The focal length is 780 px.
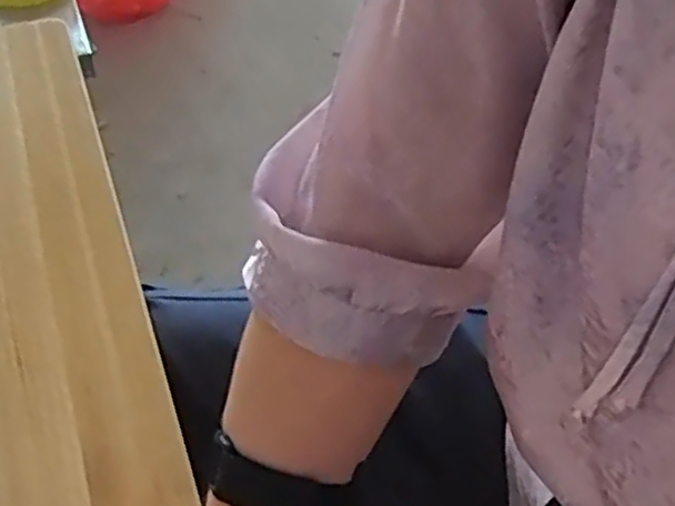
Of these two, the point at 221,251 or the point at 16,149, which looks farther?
the point at 221,251

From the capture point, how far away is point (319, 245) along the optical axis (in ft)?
1.032

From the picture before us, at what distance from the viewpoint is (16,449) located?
461mm

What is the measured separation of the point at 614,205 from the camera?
21.7cm

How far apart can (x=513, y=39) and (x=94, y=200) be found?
1.333 feet

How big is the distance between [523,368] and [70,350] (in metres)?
0.333

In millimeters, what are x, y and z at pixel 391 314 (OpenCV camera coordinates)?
(22, 26, 326)

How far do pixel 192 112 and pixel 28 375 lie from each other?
0.972 meters

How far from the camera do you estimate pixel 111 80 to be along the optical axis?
134.1 centimetres

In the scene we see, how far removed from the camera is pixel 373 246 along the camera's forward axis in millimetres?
318

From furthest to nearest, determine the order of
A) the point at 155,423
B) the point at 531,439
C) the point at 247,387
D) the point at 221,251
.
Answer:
1. the point at 221,251
2. the point at 155,423
3. the point at 247,387
4. the point at 531,439

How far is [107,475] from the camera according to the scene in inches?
17.64

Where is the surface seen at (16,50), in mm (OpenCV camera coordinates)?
(-285, -180, 683)

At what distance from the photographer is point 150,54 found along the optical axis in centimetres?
142.6

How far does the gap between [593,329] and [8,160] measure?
508 millimetres

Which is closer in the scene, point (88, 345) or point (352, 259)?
point (352, 259)

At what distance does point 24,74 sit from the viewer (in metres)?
0.656

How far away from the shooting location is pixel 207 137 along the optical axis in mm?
1396

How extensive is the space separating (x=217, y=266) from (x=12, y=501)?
746 mm

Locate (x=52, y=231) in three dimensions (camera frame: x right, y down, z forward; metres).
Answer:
(-0.210, -0.016, 0.568)

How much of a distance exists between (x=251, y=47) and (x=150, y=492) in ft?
4.030

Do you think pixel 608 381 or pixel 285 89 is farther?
pixel 285 89

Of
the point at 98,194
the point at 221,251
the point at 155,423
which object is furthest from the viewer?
the point at 221,251
